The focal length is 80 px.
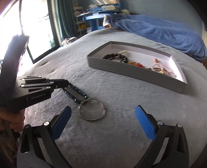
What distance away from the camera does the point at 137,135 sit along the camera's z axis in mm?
97

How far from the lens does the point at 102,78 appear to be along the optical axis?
197 mm

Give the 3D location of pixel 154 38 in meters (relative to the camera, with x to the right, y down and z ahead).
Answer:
(0.552, -0.498, 0.606)

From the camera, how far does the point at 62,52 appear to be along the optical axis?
13.92 inches

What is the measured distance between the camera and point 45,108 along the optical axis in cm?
13.9

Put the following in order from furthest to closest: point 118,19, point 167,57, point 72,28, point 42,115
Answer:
point 72,28 > point 118,19 > point 167,57 > point 42,115

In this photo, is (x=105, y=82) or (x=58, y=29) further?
(x=58, y=29)

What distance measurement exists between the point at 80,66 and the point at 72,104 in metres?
0.142

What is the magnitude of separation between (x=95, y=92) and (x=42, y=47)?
2.130m

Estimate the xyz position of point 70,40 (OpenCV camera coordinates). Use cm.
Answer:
(-66.8, -92.1, 135.5)

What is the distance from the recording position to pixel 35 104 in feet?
0.472

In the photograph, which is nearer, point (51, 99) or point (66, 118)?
point (66, 118)

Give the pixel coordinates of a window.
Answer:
(32, 25)

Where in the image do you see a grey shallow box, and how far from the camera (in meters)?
(129, 72), 0.184 meters

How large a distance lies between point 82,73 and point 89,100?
9.7cm

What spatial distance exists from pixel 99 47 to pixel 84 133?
10.61 inches

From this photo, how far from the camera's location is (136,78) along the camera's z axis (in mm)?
185

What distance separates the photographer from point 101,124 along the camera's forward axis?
0.118 meters

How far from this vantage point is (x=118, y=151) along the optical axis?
0.083 meters
